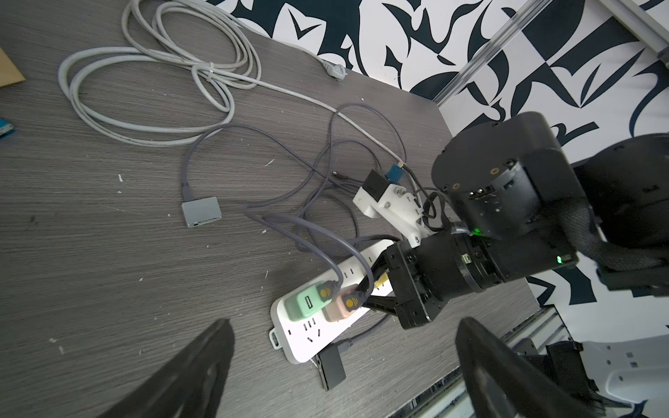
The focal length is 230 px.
Looking through the camera, pixel x=368, y=40 is about 0.654m away.
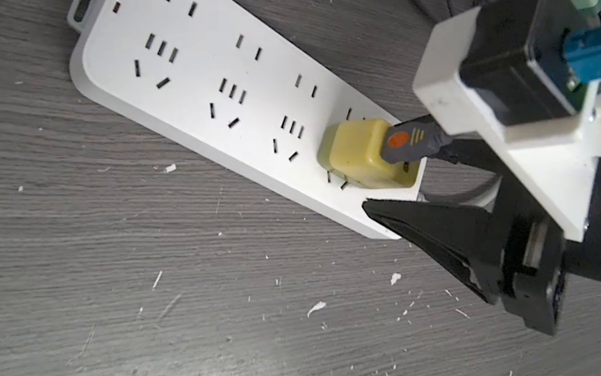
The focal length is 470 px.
Looking through the camera, pixel x=599, y=210 is about 0.195m away.
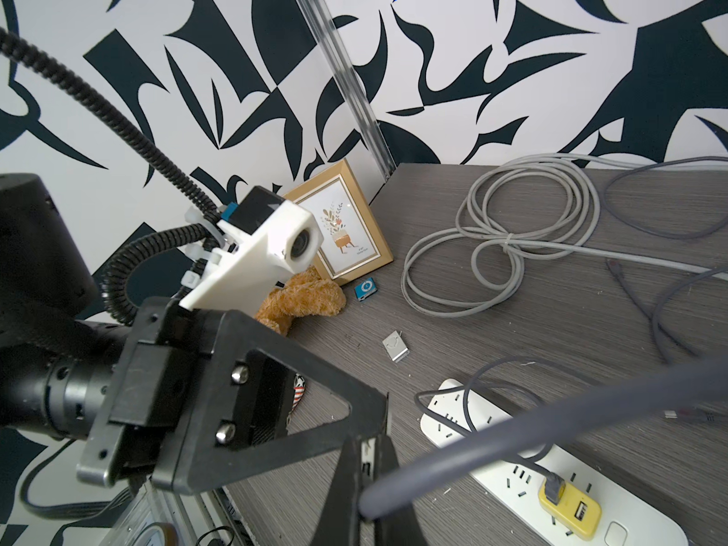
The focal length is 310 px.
Looking through the camera, pixel x=508, y=31 is about 0.445m away.
